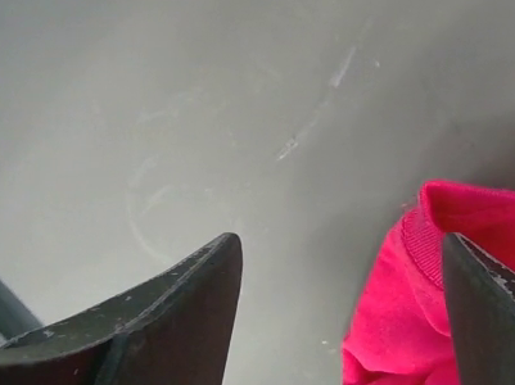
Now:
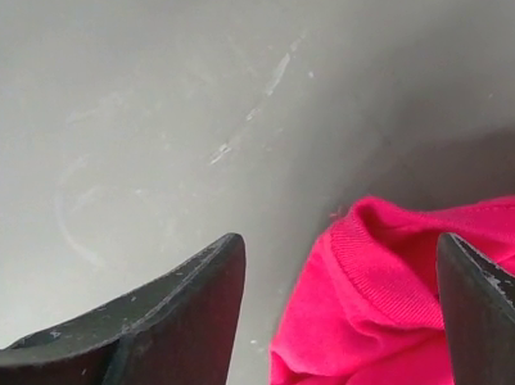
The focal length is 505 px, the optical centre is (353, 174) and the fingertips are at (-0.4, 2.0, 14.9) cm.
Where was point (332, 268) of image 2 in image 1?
[403, 261]
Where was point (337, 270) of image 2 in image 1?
[408, 262]
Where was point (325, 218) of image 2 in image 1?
[396, 209]
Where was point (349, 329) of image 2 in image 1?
[425, 324]
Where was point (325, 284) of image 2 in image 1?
[398, 279]
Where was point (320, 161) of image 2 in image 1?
[389, 151]
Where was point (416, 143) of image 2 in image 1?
[489, 126]
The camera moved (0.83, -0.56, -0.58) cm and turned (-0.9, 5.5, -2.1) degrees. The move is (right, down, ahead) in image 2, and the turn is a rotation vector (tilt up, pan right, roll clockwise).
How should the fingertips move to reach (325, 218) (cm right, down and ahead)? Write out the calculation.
Match in image 1: (396, 209)
Lens distortion: small
Without the rotation = (396, 209) rotated by (0.9, -5.5, 2.1) degrees = (346, 202)
Shift in x = 346 − 325 = 21 px
Pixels from centre = 346 − 353 = -7 px
Depth = (focal length × move right − pixels from centre × move ahead) / shift = (505 × 0.83 − (-7) × (-0.58)) / 21 = (419.15 − 4.06) / 21 = 415.09 / 21 = 19.8 cm
Right of the camera = (x − centre x) × depth / focal length = (325 − 353) × 19.8 / 505 = -1.1 cm
Down from the camera = (y − centre y) × depth / focal length = (218 − 174) × 19.8 / 505 = 1.7 cm
From the fingertips = (right, down, depth) − fingertips = (-1.1, 1.7, 19.8) − (-0.4, 2.0, 14.9) = (-0.7, -0.3, 4.9) cm
Between the fingers? no
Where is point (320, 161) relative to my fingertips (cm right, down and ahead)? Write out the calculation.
Match in image 1: (389, 151)
Lens distortion: small
Without the rotation = (389, 151) rotated by (0.9, -5.5, 2.1) degrees = (341, 144)
Shift in x = 341 − 320 = 21 px
Pixels from centre = 341 − 353 = -12 px
Depth = (focal length × move right − pixels from centre × move ahead) / shift = (505 × 0.83 − (-12) × (-0.58)) / 21 = (419.15 − 6.96) / 21 = 412.19 / 21 = 19.6 cm
Right of the camera = (x − centre x) × depth / focal length = (320 − 353) × 19.6 / 505 = -1.3 cm
Down from the camera = (y − centre y) × depth / focal length = (161 − 174) × 19.6 / 505 = -0.5 cm
From the fingertips = (right, down, depth) − fingertips = (-1.3, -0.5, 19.6) − (-0.4, 2.0, 14.9) = (-0.9, -2.5, 4.7) cm
Between the fingers? no
